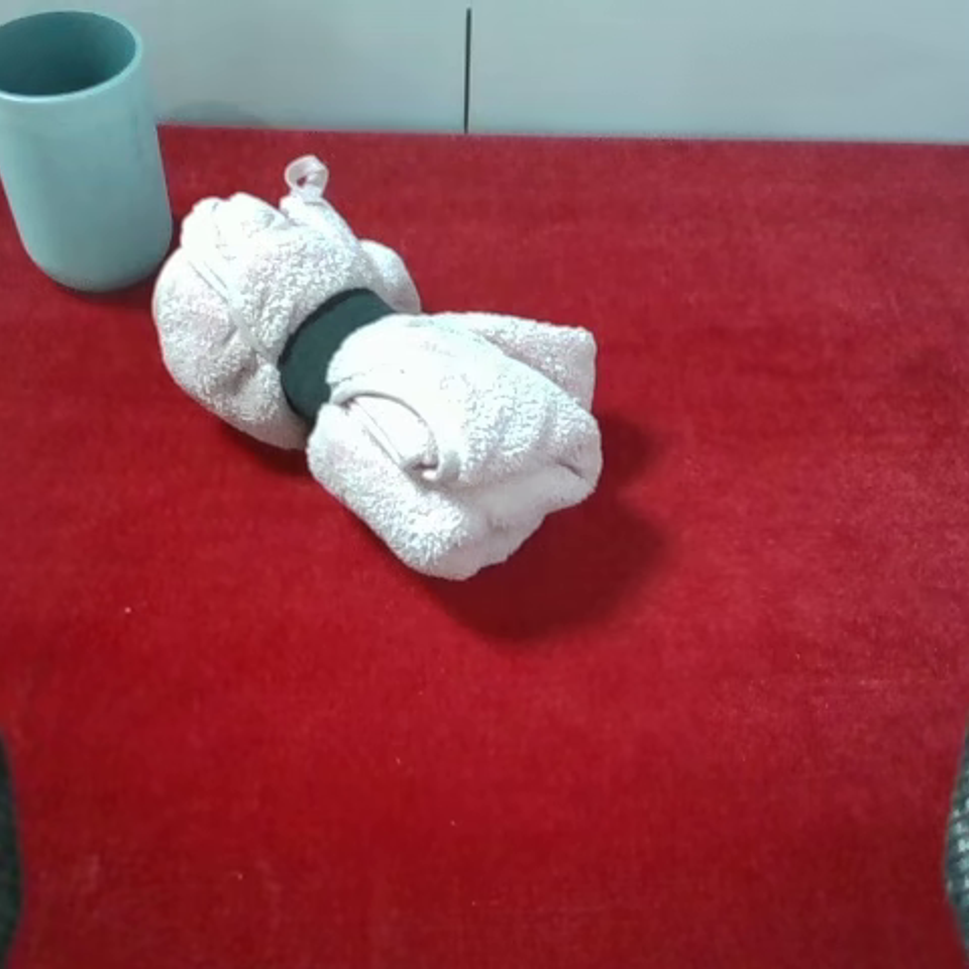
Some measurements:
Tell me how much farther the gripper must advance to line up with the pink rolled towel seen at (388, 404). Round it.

30 centimetres or so.

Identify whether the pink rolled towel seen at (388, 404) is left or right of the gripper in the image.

left

